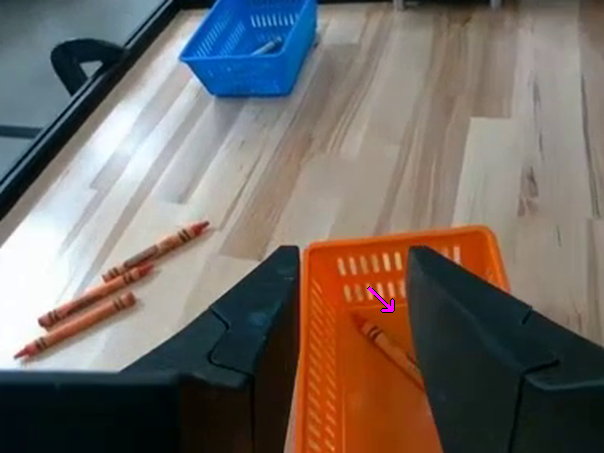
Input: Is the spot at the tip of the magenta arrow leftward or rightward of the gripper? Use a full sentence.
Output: To center on the spot at the tip of the magenta arrow, the arm must translate right.
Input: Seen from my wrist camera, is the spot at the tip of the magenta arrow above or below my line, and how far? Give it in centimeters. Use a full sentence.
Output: The up/down offset of the spot at the tip of the magenta arrow from the tool axis, in the end effector's frame, is 13.6 cm down.
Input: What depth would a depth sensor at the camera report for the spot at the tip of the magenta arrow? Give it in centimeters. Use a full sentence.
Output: In camera coordinates, the spot at the tip of the magenta arrow has a depth of 33.4 cm.
